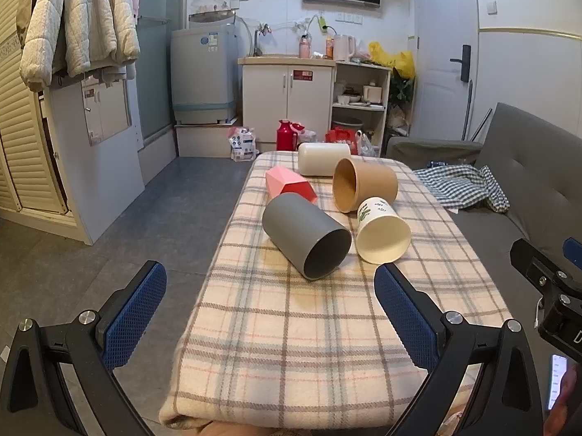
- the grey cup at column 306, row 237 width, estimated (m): 0.069
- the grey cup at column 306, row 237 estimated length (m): 0.119
